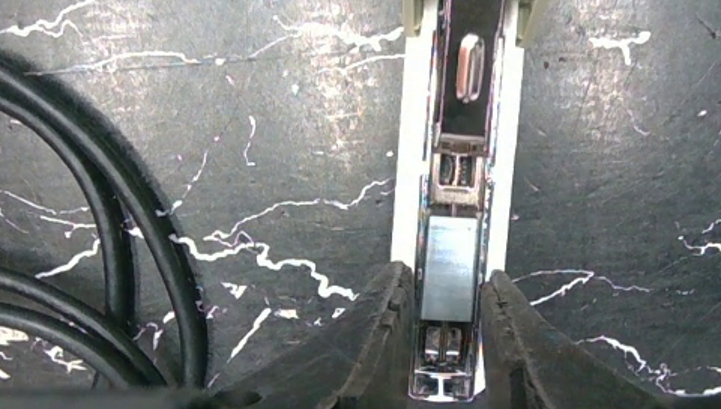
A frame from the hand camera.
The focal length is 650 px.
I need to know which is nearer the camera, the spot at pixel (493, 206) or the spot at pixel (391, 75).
The nearer one is the spot at pixel (493, 206).

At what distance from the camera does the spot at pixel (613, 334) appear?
Approximately 17.3 cm.

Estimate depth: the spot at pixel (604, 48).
16.5 cm, roughly.

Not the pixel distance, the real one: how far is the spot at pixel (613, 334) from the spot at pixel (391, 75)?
9.4 cm

